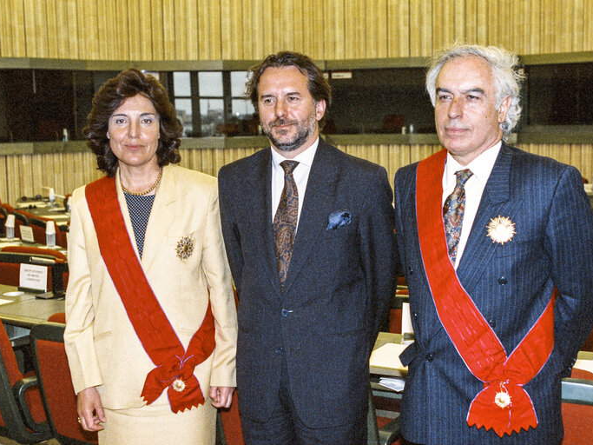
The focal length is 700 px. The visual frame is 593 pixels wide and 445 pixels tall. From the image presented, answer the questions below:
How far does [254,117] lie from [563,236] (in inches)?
497

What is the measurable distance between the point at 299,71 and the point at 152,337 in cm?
107

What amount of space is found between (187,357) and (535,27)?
1235 cm

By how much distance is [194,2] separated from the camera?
1438cm

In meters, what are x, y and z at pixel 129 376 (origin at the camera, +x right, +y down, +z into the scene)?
(-0.58, 0.53, 2.42)

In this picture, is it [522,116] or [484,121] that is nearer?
[484,121]

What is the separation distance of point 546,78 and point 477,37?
160 cm

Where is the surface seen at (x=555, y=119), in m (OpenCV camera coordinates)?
(4.73, -1.88, 12.67)

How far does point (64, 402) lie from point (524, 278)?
207 centimetres

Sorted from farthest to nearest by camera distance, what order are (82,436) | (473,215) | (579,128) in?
(579,128)
(82,436)
(473,215)

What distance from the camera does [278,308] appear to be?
232 cm

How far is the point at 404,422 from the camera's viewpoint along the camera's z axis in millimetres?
2082

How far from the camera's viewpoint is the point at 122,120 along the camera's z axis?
2.52 metres

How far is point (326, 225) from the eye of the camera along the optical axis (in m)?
2.35

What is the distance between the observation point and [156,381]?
241 centimetres

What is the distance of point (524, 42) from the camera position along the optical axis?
13098mm

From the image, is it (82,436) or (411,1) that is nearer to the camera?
(82,436)

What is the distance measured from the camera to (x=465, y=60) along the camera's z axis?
6.80 feet

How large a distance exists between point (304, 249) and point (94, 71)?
41.4 ft

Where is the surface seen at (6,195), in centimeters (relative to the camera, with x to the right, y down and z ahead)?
(-545, -51, 1318)

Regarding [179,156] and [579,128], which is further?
[579,128]

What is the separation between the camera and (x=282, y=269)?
7.77ft

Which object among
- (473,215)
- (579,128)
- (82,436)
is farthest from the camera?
(579,128)
